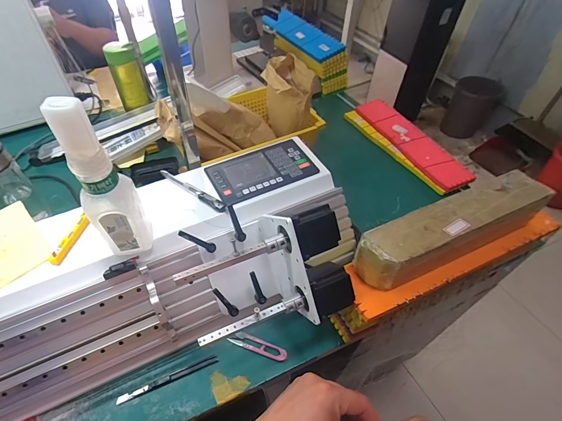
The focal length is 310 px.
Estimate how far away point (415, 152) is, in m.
0.73
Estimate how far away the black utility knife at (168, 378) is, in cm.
46.4
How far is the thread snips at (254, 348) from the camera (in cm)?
48.5
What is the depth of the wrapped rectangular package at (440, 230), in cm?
42.4
